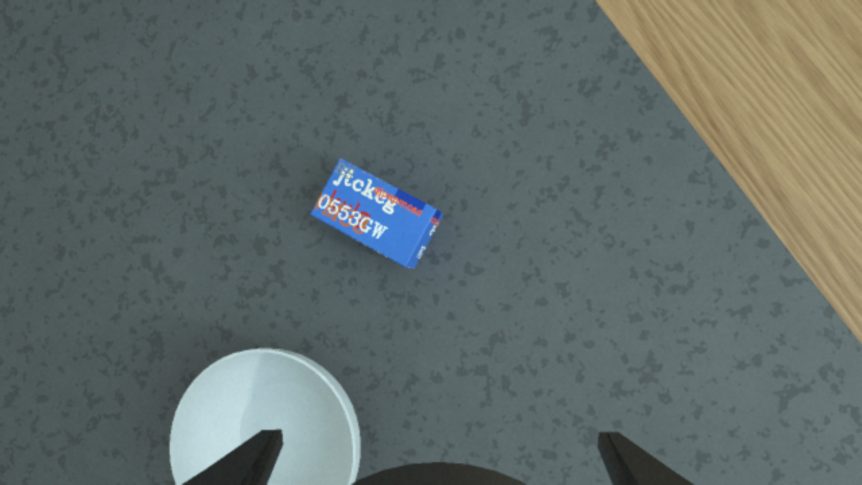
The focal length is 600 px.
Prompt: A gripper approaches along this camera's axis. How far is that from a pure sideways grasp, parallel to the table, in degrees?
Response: 79

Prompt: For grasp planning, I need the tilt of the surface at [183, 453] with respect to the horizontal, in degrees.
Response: 81

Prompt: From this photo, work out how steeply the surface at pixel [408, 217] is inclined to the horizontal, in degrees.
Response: 0

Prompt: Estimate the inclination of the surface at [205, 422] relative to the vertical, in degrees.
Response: 37

